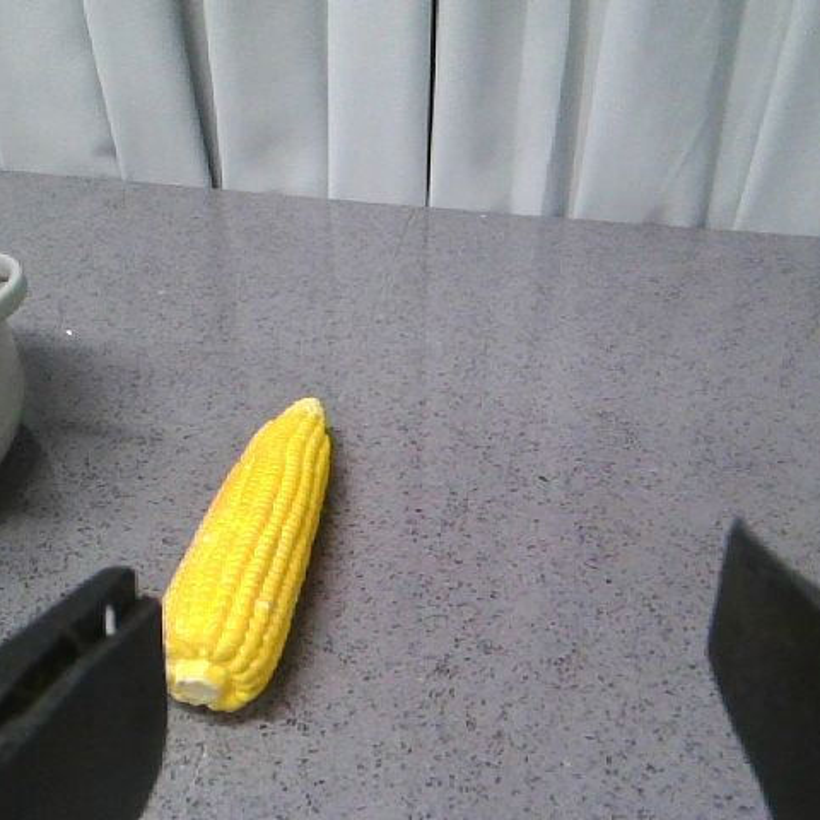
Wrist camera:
(1) Give your best guess for how wide the corn is. Measure in cm. Format: JSON
Solution: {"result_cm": 4.7}
(2) Tell me the distance from the viewpoint to the corn. Measure in cm. Format: JSON
Solution: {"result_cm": 31.9}
